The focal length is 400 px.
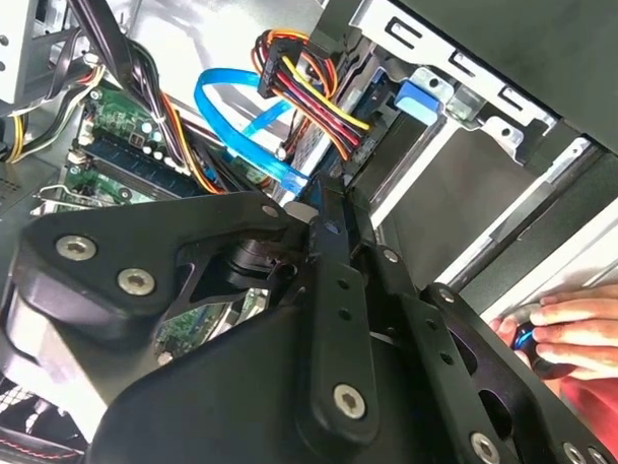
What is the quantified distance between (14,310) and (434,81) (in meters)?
0.142

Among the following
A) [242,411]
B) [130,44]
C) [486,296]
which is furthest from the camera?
[130,44]

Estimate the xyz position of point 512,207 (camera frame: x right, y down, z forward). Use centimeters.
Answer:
(8.4, -1.0, 16.4)

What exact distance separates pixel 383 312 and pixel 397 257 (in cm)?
2.7

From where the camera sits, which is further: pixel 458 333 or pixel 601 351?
pixel 601 351

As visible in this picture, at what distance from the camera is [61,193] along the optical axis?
0.329 meters

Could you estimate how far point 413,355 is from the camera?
84mm

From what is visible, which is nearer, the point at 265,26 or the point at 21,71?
the point at 21,71

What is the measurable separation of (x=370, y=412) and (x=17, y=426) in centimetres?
36.1

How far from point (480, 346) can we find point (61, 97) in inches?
13.37

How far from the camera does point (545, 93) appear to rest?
13.2 cm

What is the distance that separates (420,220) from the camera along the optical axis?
0.898 feet

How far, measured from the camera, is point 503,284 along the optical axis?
0.177 metres

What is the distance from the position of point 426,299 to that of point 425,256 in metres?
0.135

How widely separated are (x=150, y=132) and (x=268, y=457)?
299 millimetres

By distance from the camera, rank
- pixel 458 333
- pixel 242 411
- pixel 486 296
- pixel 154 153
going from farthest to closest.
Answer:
pixel 154 153, pixel 486 296, pixel 458 333, pixel 242 411

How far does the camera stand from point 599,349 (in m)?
0.353

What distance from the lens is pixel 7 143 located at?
33.2 centimetres

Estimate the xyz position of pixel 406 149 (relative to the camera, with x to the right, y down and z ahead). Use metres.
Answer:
(0.041, -0.034, 0.168)

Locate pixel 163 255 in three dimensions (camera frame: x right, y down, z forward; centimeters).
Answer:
(-2.8, 0.5, 7.8)

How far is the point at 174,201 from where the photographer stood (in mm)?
94

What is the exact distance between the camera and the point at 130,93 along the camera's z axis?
23.4cm

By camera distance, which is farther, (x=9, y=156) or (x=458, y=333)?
(x=9, y=156)
